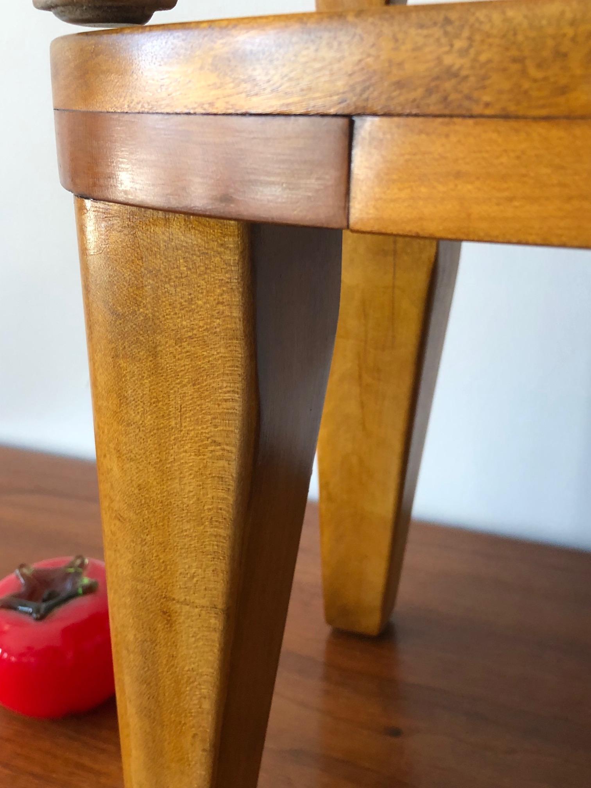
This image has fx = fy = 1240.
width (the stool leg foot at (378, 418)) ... 54 mm
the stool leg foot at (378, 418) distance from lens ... 660 mm
